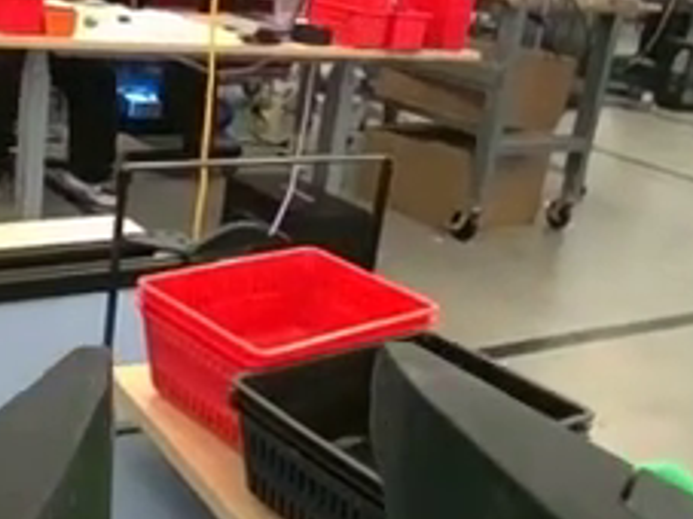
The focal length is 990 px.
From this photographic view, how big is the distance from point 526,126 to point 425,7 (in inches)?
31.96

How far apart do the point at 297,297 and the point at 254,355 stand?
5.52 inches

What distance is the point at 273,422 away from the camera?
1.508 ft

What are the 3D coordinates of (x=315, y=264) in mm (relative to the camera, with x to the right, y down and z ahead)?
(-23, 3, 644)

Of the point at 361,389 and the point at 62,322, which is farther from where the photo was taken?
the point at 62,322

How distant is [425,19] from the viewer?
3.22 meters

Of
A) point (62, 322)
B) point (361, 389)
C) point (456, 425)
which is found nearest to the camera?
point (456, 425)

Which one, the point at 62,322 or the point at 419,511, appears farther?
the point at 62,322

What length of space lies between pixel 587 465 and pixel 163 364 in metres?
0.50

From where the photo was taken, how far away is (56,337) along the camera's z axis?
717mm

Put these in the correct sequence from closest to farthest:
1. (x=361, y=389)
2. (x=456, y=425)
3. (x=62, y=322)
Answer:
(x=456, y=425) → (x=361, y=389) → (x=62, y=322)

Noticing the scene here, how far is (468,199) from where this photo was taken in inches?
145.94

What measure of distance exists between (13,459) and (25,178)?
304.6 centimetres

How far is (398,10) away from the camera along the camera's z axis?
10.329 feet

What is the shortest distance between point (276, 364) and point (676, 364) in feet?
8.95

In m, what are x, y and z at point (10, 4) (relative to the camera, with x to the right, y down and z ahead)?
(-0.875, -0.668, 2.447)

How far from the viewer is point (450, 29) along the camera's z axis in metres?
3.30

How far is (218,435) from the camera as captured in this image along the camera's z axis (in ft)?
1.79

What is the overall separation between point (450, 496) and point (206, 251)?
0.80m

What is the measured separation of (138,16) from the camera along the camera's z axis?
9.445 ft

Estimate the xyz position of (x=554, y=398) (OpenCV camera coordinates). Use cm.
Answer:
(10.0, 6.9, 53.1)

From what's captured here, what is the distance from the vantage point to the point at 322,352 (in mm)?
524
